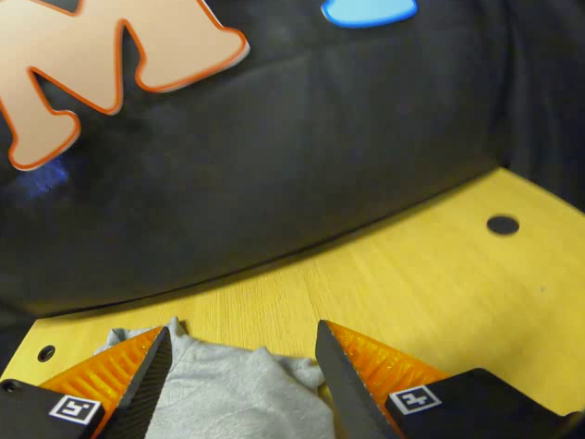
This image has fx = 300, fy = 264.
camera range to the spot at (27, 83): 23.0 centimeters
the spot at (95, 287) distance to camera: 41.6 centimeters
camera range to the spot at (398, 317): 31.6 centimeters
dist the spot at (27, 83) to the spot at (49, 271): 35.3 centimeters
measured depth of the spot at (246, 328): 37.2 centimeters
